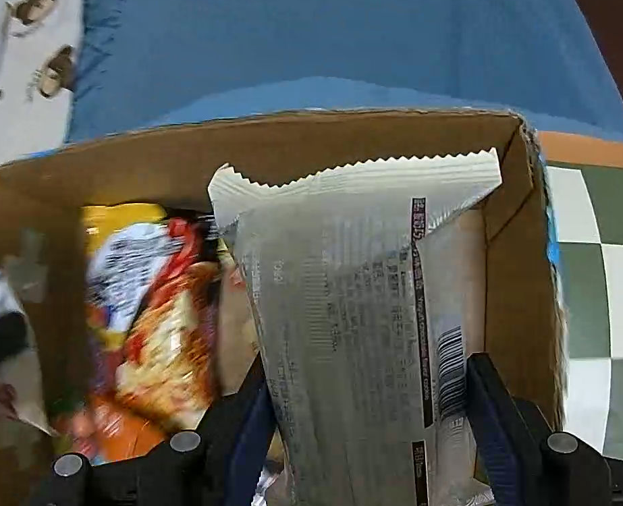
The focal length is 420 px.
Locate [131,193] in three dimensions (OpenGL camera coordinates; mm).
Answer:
(-119, 38, -254)

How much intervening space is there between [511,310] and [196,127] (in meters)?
0.17

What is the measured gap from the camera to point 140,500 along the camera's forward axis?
0.193 ft

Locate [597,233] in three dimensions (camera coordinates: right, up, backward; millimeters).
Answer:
(186, 13, -229)

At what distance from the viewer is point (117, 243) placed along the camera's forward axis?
269 millimetres

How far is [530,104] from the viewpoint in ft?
1.81

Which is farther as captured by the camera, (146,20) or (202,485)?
(146,20)

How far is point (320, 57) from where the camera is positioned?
699 millimetres

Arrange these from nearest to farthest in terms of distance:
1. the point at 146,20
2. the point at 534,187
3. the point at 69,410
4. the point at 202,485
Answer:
the point at 202,485 → the point at 534,187 → the point at 69,410 → the point at 146,20

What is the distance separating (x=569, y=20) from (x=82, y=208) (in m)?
0.80

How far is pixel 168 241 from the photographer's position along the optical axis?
0.26 m

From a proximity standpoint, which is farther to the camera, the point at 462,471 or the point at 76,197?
the point at 76,197

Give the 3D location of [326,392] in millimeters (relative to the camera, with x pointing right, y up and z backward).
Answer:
(3, -34, -99)

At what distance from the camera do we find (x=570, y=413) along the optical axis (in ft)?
0.66

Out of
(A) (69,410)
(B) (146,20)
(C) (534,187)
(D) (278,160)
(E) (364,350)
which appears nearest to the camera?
(E) (364,350)

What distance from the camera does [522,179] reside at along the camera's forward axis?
0.502 feet

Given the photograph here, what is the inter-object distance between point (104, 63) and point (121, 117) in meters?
0.23

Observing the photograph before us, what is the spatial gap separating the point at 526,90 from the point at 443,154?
0.52 m

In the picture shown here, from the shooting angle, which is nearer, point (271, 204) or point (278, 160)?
point (271, 204)

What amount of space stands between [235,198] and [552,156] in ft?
0.85

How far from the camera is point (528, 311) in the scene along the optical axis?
15.6cm

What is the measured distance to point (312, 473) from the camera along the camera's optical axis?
10.3cm

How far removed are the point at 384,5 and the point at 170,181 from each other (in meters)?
0.65
